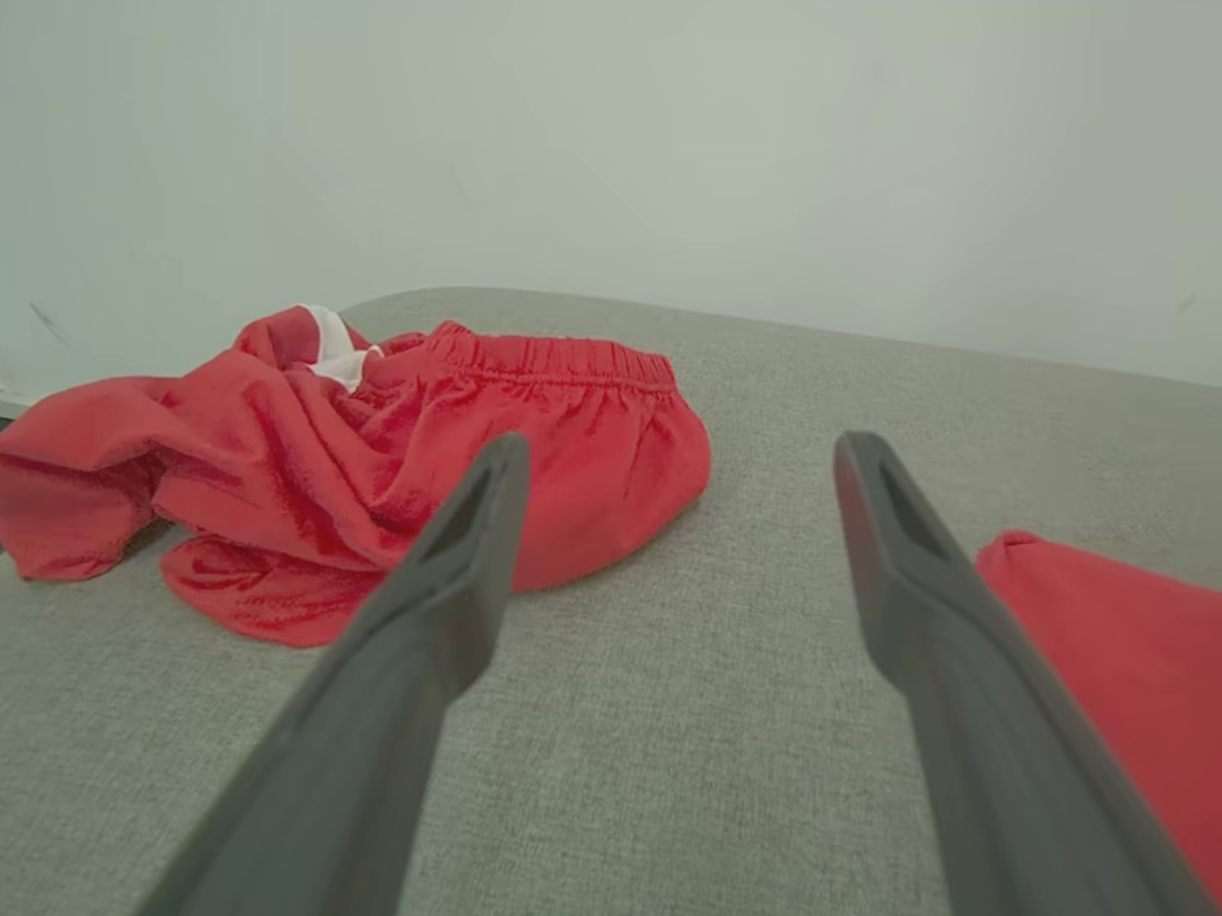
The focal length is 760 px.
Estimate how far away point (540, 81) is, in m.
0.577
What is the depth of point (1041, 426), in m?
0.366
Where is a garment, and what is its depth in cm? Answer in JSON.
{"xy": [297, 448], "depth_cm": 24.1}
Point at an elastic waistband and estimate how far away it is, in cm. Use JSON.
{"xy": [514, 358], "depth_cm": 26.0}
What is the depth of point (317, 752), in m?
0.064
